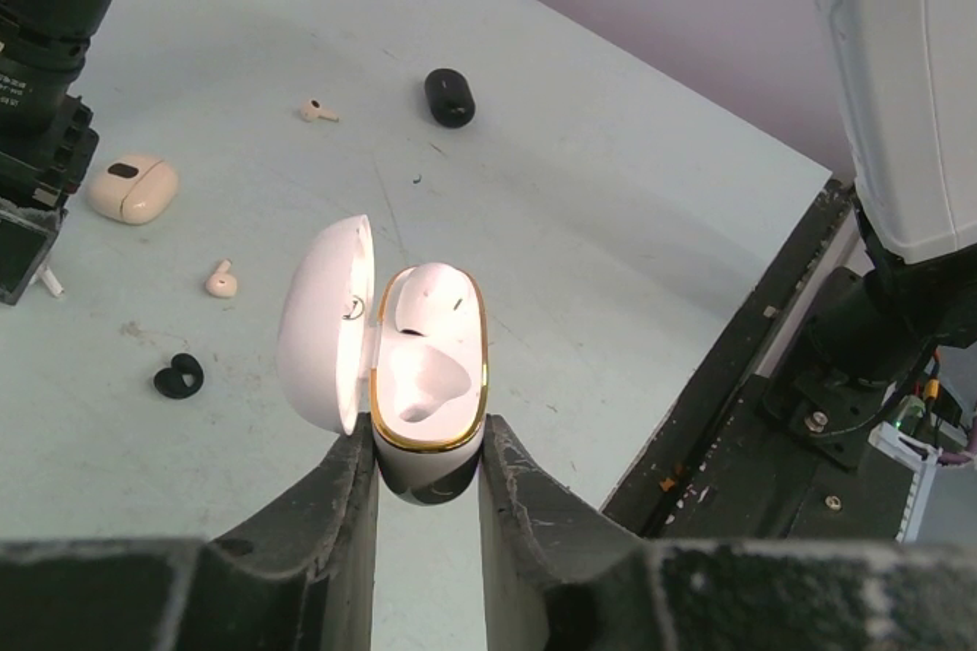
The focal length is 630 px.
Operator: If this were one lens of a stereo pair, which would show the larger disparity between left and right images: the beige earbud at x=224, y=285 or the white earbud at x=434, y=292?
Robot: The white earbud
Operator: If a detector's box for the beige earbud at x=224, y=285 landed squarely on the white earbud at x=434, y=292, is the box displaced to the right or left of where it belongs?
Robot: Right
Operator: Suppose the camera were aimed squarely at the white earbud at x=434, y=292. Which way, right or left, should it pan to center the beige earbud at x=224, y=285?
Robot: Left
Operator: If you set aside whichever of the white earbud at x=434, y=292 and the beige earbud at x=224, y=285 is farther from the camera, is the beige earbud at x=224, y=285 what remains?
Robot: No
